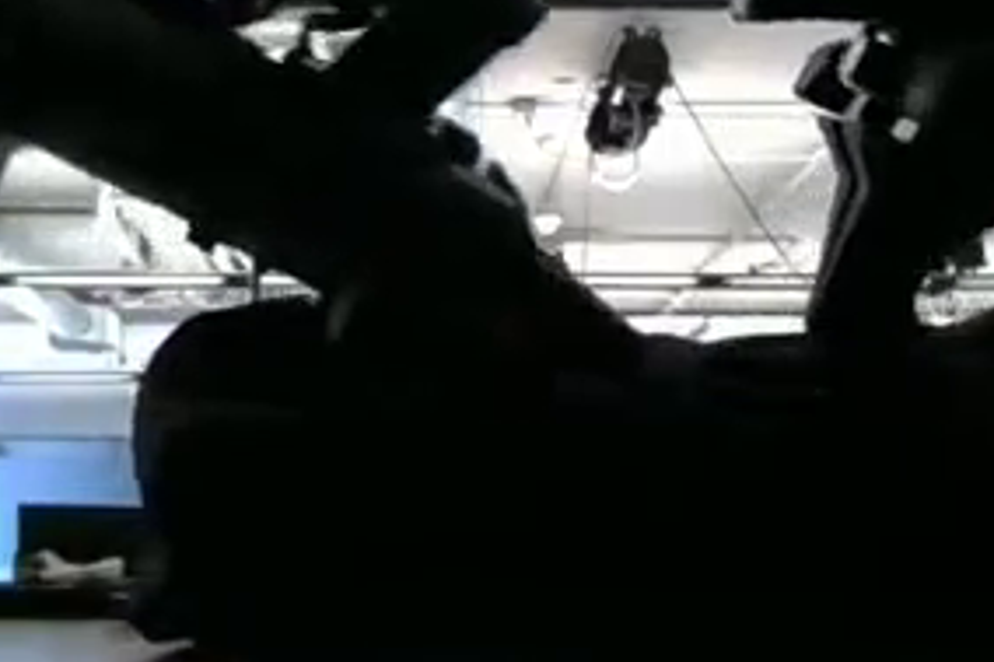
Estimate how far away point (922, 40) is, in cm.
35.1
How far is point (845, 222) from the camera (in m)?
0.390
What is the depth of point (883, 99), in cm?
39.0
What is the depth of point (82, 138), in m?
0.318
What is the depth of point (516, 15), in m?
0.310
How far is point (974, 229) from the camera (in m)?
0.370
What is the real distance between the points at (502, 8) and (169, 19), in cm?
9.1
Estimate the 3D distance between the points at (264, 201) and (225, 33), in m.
0.048
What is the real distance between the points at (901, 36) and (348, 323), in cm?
20.3
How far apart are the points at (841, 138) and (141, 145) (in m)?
0.235
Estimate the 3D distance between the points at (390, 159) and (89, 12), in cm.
8.9
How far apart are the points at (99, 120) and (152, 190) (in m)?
0.025
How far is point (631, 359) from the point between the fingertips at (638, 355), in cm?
1.0
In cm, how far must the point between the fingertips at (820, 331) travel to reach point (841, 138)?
6.6
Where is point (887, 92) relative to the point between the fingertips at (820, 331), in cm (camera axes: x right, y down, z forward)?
1.6, -7.9, -1.8
